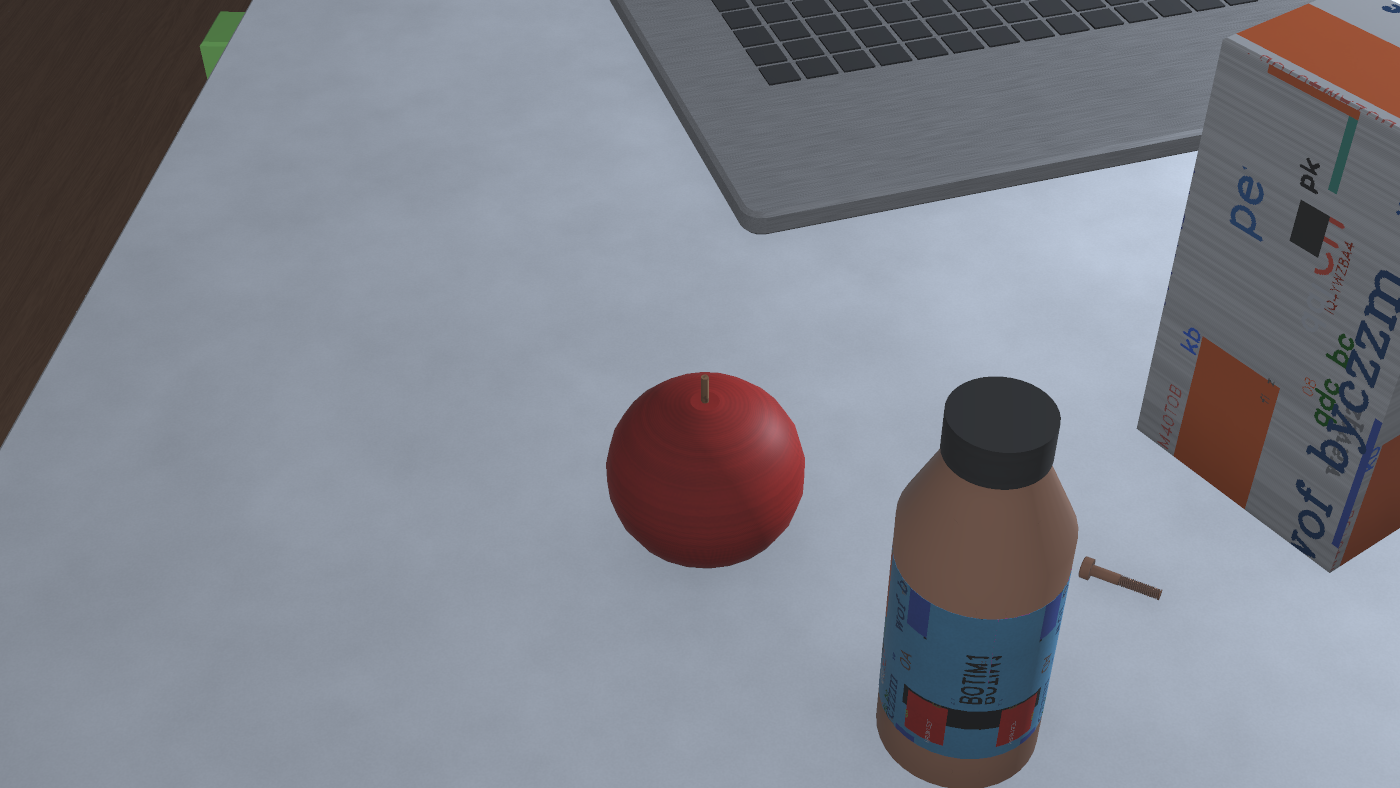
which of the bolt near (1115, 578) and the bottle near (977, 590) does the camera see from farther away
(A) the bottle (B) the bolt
(B)
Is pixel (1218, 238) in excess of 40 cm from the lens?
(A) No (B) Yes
(B)
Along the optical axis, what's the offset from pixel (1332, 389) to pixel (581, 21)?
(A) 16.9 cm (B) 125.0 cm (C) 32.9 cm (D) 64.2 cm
(C)
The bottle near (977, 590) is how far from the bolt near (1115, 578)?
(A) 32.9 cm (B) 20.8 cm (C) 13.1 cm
(C)
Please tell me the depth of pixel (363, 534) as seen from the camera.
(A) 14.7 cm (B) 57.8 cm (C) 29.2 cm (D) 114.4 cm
(B)
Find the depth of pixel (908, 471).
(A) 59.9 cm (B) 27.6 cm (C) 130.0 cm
(A)
